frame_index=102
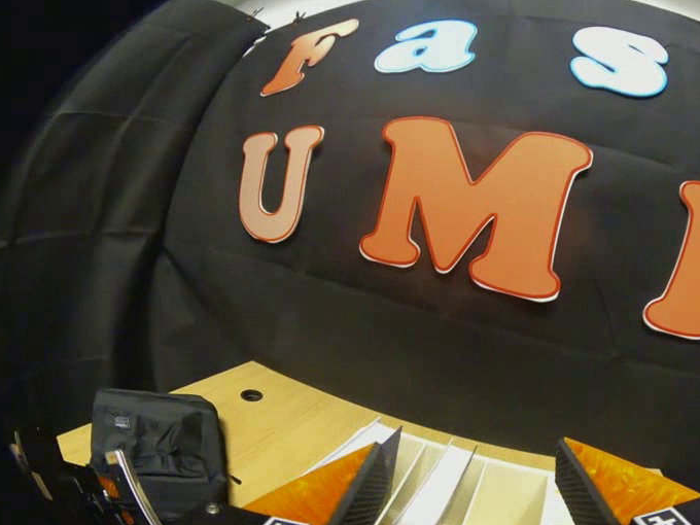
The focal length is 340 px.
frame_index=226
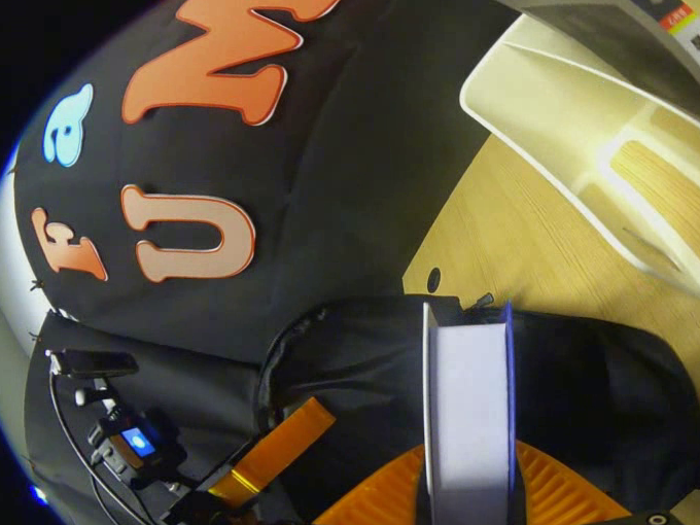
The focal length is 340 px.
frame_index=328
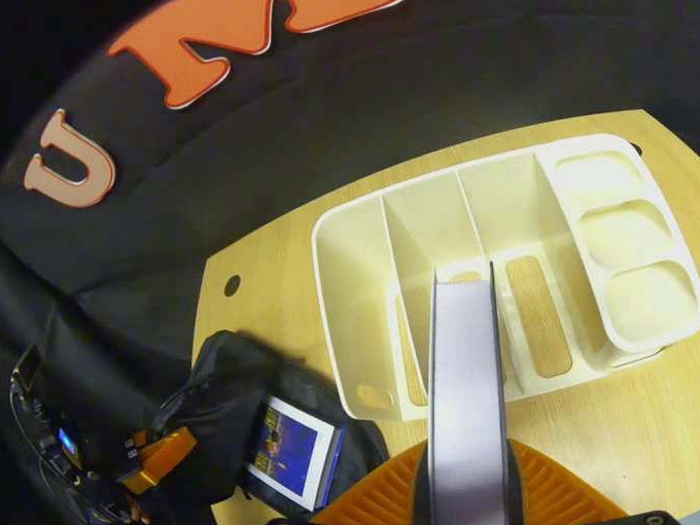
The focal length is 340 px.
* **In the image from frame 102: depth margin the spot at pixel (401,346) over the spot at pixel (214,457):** 189 millimeters
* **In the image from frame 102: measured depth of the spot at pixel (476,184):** 498 millimeters
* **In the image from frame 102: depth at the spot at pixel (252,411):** 653 millimeters
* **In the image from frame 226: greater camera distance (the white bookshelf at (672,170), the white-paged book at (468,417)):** the white bookshelf
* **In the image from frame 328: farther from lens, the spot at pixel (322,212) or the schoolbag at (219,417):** the spot at pixel (322,212)
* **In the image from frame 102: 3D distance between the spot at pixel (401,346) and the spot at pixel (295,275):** 301 millimeters
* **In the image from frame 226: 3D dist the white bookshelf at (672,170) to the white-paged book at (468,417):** 303 millimeters
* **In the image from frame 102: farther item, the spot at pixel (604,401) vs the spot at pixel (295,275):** the spot at pixel (295,275)
